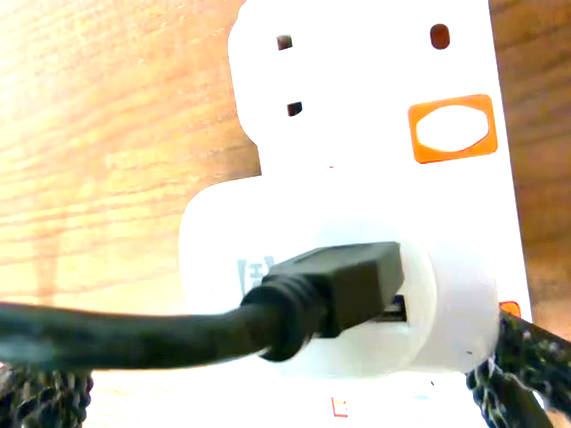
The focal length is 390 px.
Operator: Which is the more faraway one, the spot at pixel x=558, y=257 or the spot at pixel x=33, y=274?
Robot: the spot at pixel x=33, y=274
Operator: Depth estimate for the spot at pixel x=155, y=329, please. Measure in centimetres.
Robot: about 3.3 cm
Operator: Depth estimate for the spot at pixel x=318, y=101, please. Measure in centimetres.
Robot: about 10.5 cm
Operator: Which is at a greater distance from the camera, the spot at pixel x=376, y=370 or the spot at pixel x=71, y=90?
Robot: the spot at pixel x=71, y=90
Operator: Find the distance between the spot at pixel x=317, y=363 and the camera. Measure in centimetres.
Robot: about 7.9 cm
